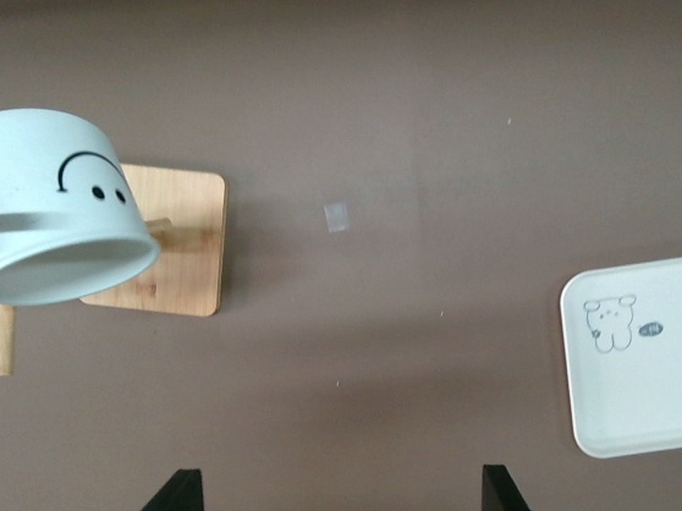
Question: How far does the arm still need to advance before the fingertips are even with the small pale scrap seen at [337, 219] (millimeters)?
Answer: 377 mm in the pointing direction.

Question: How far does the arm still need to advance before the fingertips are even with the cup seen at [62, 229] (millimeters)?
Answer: 110 mm in the pointing direction.

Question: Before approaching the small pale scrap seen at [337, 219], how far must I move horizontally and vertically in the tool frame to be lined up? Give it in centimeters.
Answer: It's 3.2 cm to the left and 11.8 cm up.

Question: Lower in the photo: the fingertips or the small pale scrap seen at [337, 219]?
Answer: In the photo, the fingertips appear lower than the small pale scrap seen at [337, 219].

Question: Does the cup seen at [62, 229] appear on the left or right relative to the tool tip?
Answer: Left for the cup seen at [62, 229].

